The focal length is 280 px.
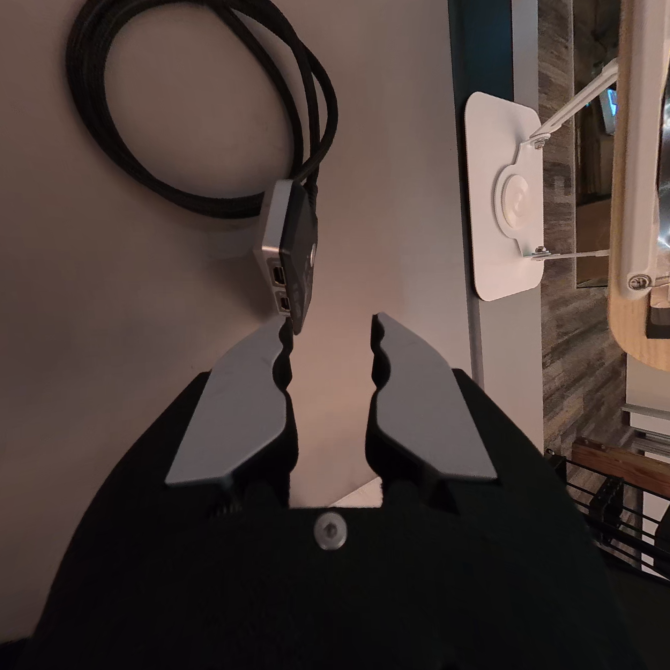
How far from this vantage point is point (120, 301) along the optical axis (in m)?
0.161

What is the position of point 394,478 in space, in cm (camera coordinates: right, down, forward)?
(1.5, 3.7, 7.2)

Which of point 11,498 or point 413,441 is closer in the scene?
point 413,441

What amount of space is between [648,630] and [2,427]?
102.1cm

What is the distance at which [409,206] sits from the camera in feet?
0.879

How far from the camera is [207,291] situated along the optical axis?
0.184 metres

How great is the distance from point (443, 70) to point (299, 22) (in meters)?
0.157

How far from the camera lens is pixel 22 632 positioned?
150 millimetres

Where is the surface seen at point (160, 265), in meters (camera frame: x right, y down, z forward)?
(-0.105, -0.042, 0.169)

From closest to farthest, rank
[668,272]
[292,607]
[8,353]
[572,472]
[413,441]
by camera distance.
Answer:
[292,607] → [413,441] → [8,353] → [668,272] → [572,472]

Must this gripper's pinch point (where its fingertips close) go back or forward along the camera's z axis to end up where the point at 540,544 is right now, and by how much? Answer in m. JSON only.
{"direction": "back", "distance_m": 0.093}

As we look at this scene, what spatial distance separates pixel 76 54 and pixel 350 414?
27.7 cm

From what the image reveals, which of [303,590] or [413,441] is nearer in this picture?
[303,590]

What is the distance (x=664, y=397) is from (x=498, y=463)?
4.331 metres

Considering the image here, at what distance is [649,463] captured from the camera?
2033 mm

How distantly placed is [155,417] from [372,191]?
0.781 feet

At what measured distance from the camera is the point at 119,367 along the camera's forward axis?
0.535 feet

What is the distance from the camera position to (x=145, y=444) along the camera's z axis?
2.75 inches

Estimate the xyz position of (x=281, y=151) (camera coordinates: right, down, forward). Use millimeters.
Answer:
(-39, -131, 201)

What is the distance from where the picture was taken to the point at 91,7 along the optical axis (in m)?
0.139

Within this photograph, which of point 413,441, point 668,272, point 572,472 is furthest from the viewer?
point 572,472

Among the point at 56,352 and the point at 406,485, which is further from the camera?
the point at 56,352

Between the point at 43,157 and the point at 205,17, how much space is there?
0.127 meters

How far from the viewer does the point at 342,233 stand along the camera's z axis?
23.2 centimetres

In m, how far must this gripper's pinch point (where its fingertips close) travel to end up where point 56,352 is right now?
0.147

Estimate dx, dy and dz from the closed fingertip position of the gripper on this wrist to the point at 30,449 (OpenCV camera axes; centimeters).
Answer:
(-15.7, 6.7, 0.1)

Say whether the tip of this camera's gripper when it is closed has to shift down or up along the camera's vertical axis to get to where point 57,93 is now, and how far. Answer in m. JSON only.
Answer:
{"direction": "up", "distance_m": 0.114}
